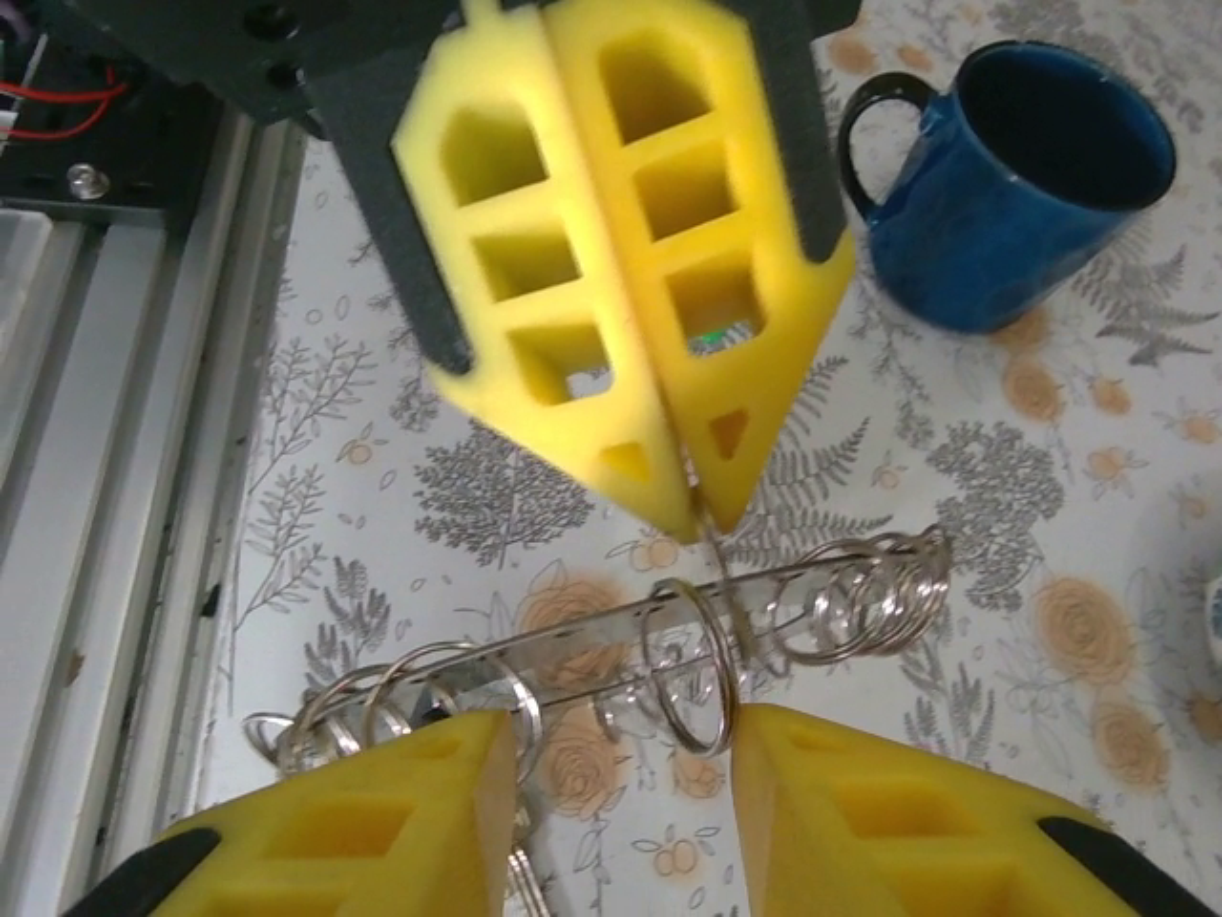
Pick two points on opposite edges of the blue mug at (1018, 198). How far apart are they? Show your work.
True size: about 9.4 cm
Edges: (921, 81), (1076, 268)
Size in the image = sqrt((1076 - 921)^2 + (268 - 81)^2) = 243 px
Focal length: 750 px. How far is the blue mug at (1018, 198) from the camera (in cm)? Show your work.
Depth = focal length * true size / size in the image = 750 * 9.4 / 243 = 29.0 cm
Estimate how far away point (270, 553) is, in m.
0.25
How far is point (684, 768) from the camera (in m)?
0.24
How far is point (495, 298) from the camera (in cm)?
8.4
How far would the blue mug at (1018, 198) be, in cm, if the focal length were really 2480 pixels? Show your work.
Depth = focal length * true size / size in the image = 2480 * 9.4 / 243 = 95.9 cm
